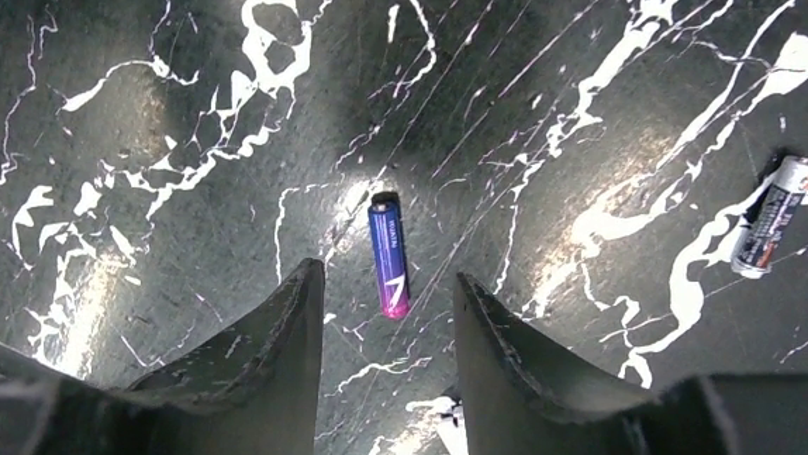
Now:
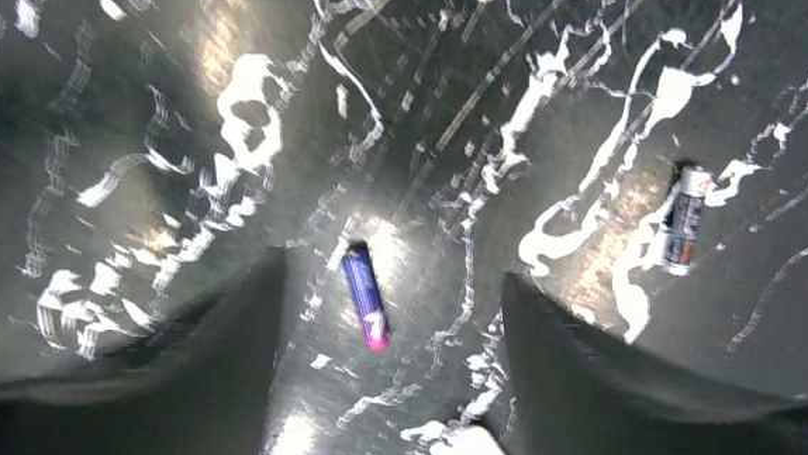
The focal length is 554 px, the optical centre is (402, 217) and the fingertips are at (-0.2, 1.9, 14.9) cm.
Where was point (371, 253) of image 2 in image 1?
[401, 208]
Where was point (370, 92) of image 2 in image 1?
[430, 16]
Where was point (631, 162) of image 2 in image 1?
[723, 142]
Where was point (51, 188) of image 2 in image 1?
[34, 89]
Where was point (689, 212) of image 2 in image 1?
[781, 209]
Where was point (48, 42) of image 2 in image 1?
out of view
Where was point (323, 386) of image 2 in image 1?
[327, 347]
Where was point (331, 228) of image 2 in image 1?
[359, 174]
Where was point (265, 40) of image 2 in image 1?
out of view
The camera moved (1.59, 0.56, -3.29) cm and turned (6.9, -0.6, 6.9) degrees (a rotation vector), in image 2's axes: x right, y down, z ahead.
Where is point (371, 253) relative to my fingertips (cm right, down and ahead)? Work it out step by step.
Match in image 1: (401, 208)
Lens distortion: small
Without the rotation = (401, 208) rotated by (-6.9, 0.6, -6.9) degrees = (410, 275)
Shift in x = 410 − 371 = 39 px
Pixels from centre = 410 − 402 = 8 px
Depth = (focal length × move right − pixels from centre × move ahead) ÷ shift = (554 × 1.59 − 8 × (-3.29)) ÷ 39 = (880.86 − (-26.32)) ÷ 39 = 907.18 ÷ 39 = 23.3 cm
Right of the camera = (x − centre x) × depth ÷ focal length = (371 − 402) × 23.3 ÷ 554 = -1.3 cm
Down from the camera = (y − centre y) × depth ÷ focal length = (253 − 217) × 23.3 ÷ 554 = 1.5 cm
From the fingertips = (right, down, depth) − fingertips = (-1.3, 1.5, 23.3) − (-0.2, 1.9, 14.9) = (-1.1, -0.4, 8.4) cm
Is that point where the fingertips would close? no
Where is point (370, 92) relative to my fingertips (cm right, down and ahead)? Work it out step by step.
Match in image 1: (430, 16)
Lens distortion: small
Without the rotation = (430, 16) rotated by (-6.9, 0.6, -6.9) degrees = (415, 86)
Shift in x = 415 − 370 = 45 px
Pixels from centre = 415 − 402 = 13 px
Depth = (focal length × move right − pixels from centre × move ahead) ÷ shift = (554 × 1.59 − 13 × (-3.29)) ÷ 45 = (880.86 − (-42.77)) ÷ 45 = 923.63 ÷ 45 = 20.5 cm
Right of the camera = (x − centre x) × depth ÷ focal length = (370 − 402) × 20.5 ÷ 554 = -1.2 cm
Down from the camera = (y − centre y) × depth ÷ focal length = (92 − 217) × 20.5 ÷ 554 = -4.6 cm
From the fingertips = (right, down, depth) − fingertips = (-1.2, -4.6, 20.5) − (-0.2, 1.9, 14.9) = (-1.0, -6.5, 5.6) cm
Is that point where the fingertips would close? no
